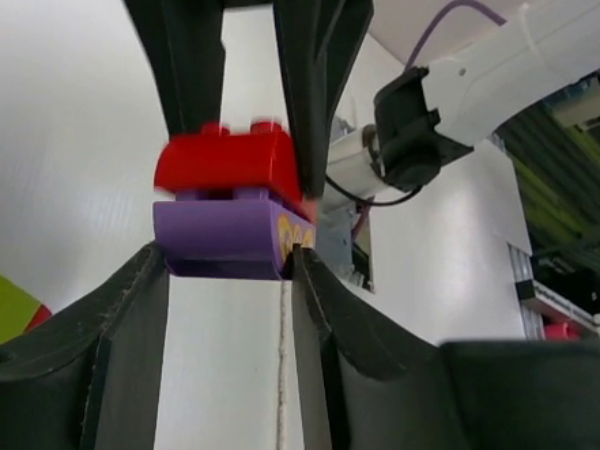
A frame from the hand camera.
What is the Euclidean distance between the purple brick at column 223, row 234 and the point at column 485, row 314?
698 mm.

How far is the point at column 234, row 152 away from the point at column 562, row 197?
4602 mm.

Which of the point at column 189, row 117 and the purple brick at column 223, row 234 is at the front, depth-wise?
The purple brick at column 223, row 234.

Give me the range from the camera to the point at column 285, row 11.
140 mm.

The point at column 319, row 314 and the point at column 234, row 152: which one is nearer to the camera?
The point at column 319, row 314.

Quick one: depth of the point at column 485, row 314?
762 mm.

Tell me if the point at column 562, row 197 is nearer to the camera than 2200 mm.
Nope.

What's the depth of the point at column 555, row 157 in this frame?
4541 mm.

